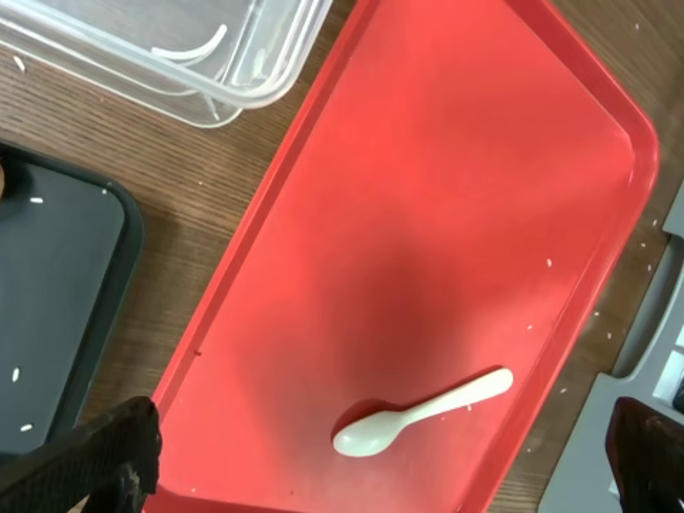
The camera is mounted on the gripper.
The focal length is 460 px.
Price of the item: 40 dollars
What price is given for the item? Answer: The price given is 40 dollars.
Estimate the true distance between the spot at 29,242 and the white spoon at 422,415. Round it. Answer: 27 cm
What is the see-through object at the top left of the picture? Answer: It is a clear plastic container.
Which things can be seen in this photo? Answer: Red tray, white spoon, clear container, dark tray, grey object, white grains, black gripper parts
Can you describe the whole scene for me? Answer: A red tray with a small white spoon on it lies on a brown wood-grain surface. A clear plastic container, a dark tray and a grey object are partly visible around it, and small white grains are scattered about. Black gripper parts show at the lower corners.
